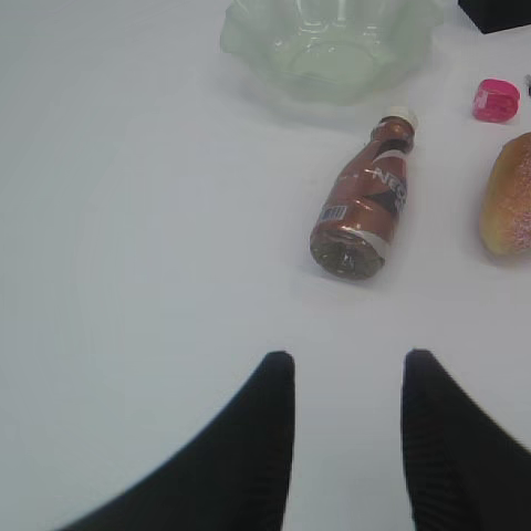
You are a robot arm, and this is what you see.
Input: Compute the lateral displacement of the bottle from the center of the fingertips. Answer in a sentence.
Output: My estimate is 0.015 m right.
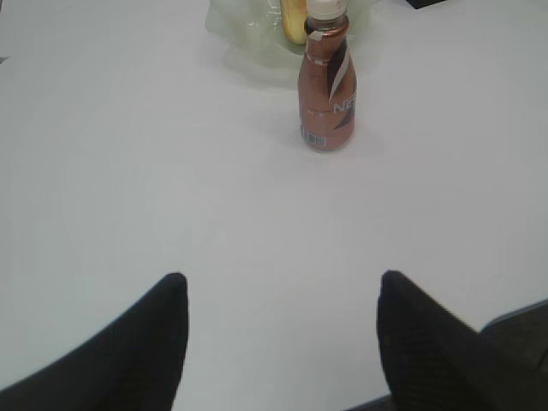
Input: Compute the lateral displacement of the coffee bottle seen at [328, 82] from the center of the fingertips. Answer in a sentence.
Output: My estimate is 0.046 m right.
